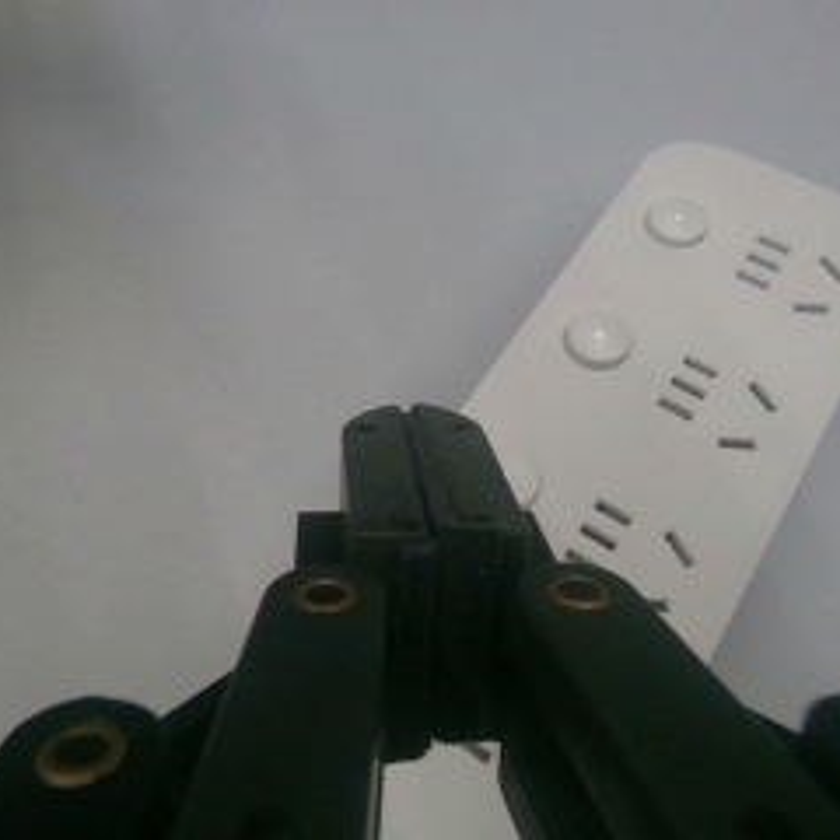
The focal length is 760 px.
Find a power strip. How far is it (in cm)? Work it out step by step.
Position in the image: (656, 393)
Edge pixels: (536, 306), (814, 446)
Size in pixels = √((814 − 536)² + (446 − 306)²) = 311 px
True size ≈ 6.7 cm
Distance from the camera = focal length × true size ÷ size in pixels = 760 × 6.7 ÷ 311 = 16.4 cm
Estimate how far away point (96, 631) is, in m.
0.186
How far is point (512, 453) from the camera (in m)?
0.166
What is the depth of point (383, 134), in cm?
25.8
